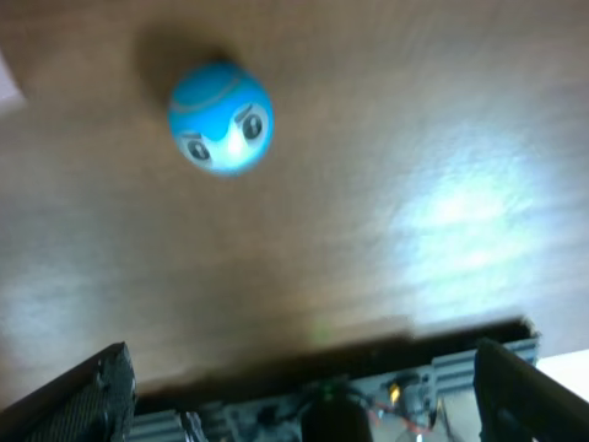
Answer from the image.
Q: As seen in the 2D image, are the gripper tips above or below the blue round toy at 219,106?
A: below
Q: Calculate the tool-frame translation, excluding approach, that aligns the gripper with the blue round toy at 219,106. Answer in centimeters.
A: left by 3.9, up by 4.0
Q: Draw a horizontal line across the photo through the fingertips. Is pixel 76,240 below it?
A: no
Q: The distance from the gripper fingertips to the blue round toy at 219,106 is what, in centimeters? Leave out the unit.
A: 14.6
